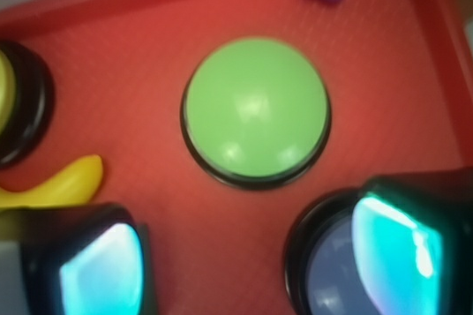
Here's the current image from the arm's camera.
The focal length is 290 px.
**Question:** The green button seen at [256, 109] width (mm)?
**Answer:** Around 74 mm.

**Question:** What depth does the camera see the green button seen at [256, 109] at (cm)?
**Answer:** Around 14.2 cm.

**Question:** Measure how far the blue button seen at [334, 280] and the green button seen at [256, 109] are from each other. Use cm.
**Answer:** Around 8.9 cm.

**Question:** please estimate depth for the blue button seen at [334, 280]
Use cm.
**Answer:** Around 13.4 cm.

